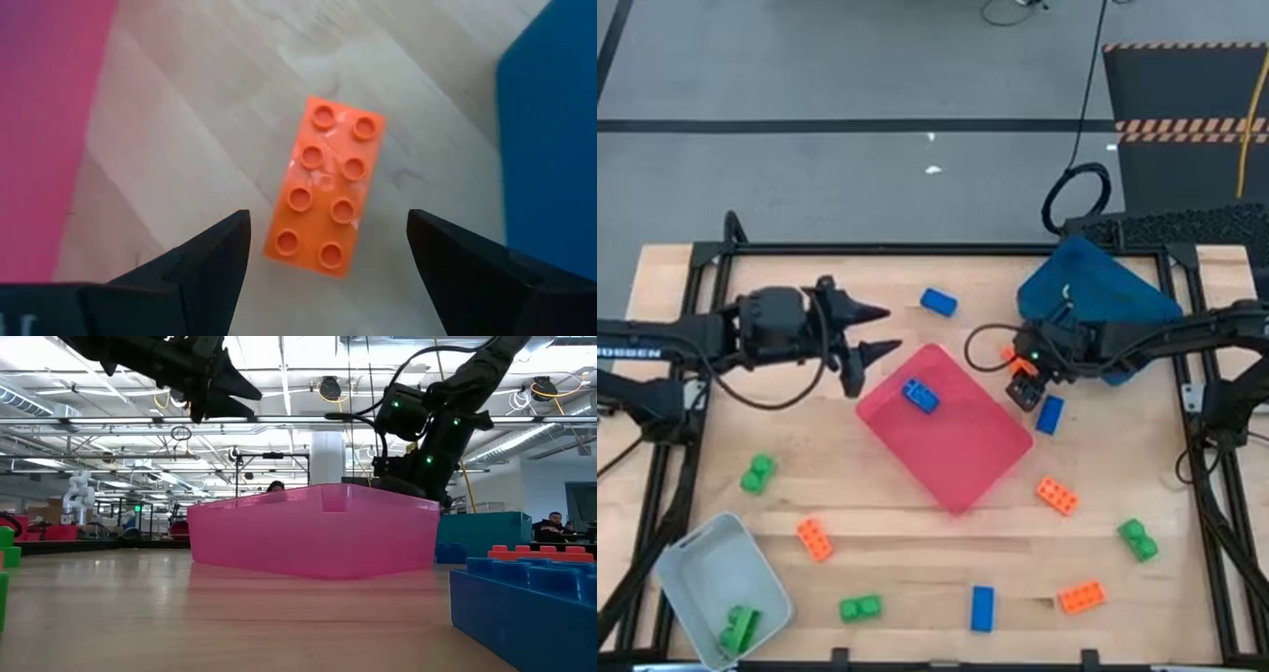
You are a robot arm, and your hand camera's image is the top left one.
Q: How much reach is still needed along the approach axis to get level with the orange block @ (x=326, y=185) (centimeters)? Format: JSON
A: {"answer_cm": 0.6}
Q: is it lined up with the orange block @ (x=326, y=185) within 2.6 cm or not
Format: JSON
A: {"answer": true}
